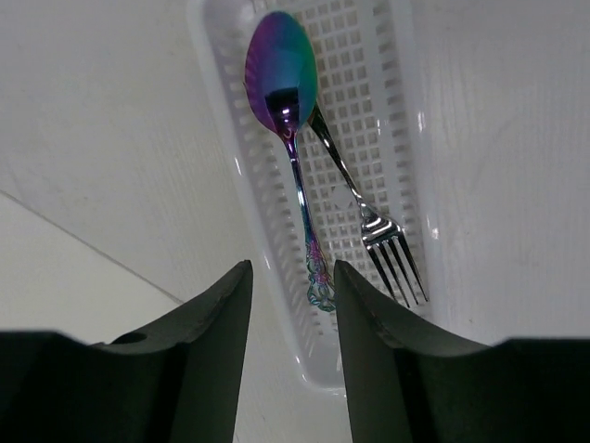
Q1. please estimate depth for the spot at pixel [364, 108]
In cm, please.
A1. 21.3

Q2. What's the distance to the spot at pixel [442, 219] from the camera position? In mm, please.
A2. 229

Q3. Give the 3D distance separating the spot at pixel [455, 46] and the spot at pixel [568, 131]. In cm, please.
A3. 7.8

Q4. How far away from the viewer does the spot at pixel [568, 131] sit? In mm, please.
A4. 199

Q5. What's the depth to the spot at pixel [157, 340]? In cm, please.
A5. 6.9

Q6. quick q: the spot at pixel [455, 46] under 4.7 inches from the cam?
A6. No

